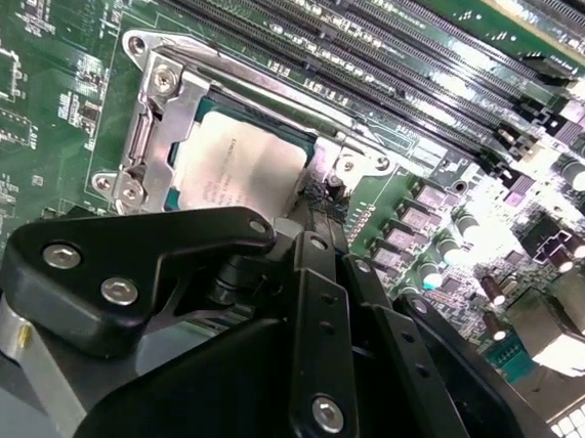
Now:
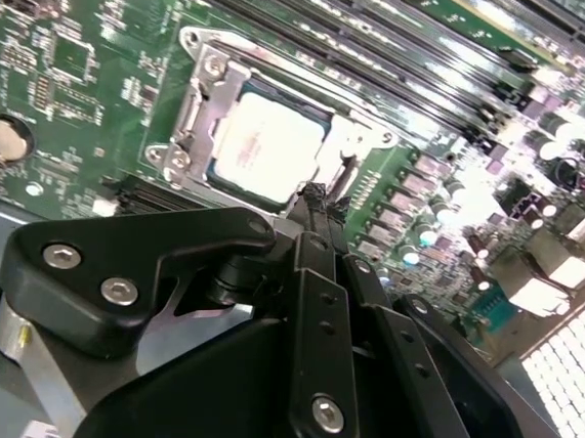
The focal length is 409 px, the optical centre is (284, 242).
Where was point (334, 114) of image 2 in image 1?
[317, 136]
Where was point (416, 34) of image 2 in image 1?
[418, 37]
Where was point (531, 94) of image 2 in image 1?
[562, 112]
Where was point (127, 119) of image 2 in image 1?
[67, 142]
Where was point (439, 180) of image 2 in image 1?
[446, 214]
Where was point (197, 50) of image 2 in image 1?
[144, 59]
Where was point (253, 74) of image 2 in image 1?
[214, 87]
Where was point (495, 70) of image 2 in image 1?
[517, 81]
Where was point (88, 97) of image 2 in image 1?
[18, 116]
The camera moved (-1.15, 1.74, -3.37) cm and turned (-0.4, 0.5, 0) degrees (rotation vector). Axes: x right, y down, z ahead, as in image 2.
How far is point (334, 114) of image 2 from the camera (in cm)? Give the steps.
Same point in image 1: (317, 136)
Lens distortion: small
Corrected for the turn = (317, 136) rotated by (0.4, -0.5, 0) degrees = (313, 133)
Parallax in x = 313 − 334 = -21 px
Pixels from centre = 313 − 284 = 29 px
Depth = (focal length × move right − pixels from centre × move ahead) ÷ parallax = (409 × (-1.15) − 29 × (-3.37)) ÷ (-21) = (-470.35 − (-97.73)) ÷ (-21) = -372.62 ÷ (-21) = 17.7 cm
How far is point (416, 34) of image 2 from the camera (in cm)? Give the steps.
Same point in image 1: (418, 37)
Lens distortion: small
Corrected for the turn = (418, 37) rotated by (0.4, -0.5, 0) degrees = (415, 34)
Parallax in x = 415 − 416 = -1 px, too small to triangulate
Depth ≈ 15.9 cm
